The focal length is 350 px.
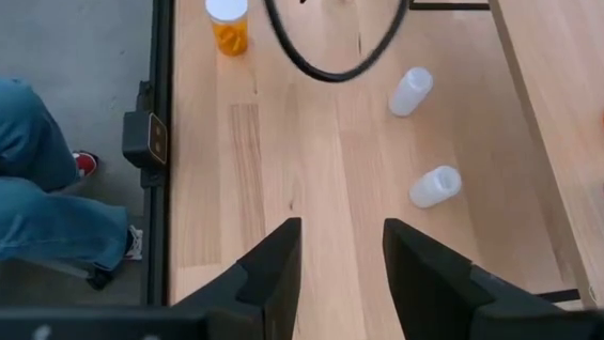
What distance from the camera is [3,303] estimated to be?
1.04 metres

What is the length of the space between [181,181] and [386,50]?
305 millimetres

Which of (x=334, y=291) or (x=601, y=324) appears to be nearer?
(x=601, y=324)

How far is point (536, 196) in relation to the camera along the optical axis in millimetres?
410

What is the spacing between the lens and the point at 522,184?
413 millimetres

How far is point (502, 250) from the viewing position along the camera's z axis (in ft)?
1.26

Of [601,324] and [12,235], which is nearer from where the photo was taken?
[601,324]

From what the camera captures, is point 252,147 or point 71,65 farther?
point 71,65

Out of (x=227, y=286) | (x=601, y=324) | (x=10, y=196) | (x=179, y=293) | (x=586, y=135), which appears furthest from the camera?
(x=10, y=196)

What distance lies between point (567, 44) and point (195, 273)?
409 mm

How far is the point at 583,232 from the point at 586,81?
0.439 feet

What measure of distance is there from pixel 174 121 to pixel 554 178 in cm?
37.3

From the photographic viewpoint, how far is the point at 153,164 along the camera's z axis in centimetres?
35.6

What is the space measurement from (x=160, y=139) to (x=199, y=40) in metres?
0.15

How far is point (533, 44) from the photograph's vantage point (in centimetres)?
29.5

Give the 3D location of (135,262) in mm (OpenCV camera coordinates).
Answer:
(-519, 289, 1098)

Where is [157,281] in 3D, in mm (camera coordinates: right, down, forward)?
(-142, 111, 347)

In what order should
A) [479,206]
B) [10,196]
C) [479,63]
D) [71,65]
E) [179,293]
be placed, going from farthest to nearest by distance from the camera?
[71,65]
[10,196]
[479,63]
[479,206]
[179,293]

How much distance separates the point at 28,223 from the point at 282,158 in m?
0.55

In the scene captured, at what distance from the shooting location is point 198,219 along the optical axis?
37.1 centimetres

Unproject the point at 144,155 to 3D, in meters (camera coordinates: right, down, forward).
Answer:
(-0.149, -0.014, 0.337)

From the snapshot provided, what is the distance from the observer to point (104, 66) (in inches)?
51.85

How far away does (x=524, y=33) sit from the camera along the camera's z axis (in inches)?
11.72
